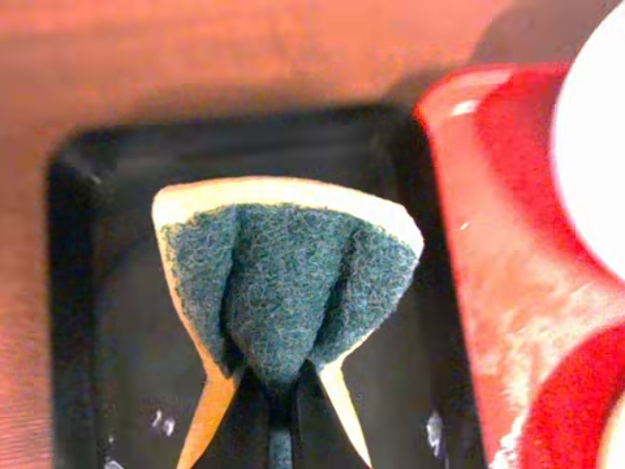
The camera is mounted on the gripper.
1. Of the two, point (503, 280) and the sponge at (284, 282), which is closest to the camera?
sponge at (284, 282)
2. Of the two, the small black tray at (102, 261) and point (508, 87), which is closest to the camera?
small black tray at (102, 261)
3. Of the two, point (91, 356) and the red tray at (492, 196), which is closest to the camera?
point (91, 356)
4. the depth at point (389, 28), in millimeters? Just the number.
273
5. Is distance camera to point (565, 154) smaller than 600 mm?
yes
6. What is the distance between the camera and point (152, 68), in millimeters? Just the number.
253
